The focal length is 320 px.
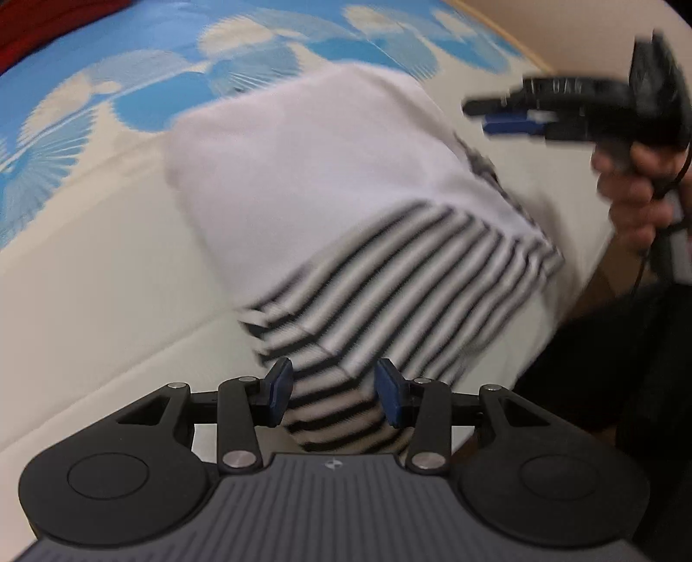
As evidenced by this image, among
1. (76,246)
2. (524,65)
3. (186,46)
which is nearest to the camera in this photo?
(76,246)

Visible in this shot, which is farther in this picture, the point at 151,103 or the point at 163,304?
the point at 151,103

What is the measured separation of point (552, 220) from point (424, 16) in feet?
2.074

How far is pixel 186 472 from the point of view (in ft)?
0.170

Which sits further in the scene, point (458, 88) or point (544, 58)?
point (544, 58)

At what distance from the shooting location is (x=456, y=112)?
395 millimetres

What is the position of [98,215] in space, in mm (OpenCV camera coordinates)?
(-217, -65, 229)

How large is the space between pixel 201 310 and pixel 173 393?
144 mm

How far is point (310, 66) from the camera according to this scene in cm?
37.1

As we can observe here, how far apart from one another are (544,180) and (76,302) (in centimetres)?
57.7

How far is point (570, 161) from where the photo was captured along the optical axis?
0.437 meters

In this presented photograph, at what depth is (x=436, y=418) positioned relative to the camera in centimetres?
7.7

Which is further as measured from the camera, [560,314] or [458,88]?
[458,88]

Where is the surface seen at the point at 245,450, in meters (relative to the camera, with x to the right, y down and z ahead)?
(-0.020, 0.036, 0.062)

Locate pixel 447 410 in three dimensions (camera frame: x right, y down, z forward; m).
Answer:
(0.030, 0.034, 0.081)

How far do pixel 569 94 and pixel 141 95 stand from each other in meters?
0.450

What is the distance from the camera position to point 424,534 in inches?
1.56

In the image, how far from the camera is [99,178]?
0.809 feet

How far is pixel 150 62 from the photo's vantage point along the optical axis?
32.9 cm

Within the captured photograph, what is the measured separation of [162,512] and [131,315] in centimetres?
20.8

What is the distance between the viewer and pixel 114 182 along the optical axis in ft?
0.810

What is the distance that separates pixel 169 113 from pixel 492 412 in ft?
1.304

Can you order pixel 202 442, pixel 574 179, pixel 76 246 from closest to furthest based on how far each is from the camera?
pixel 202 442 → pixel 76 246 → pixel 574 179
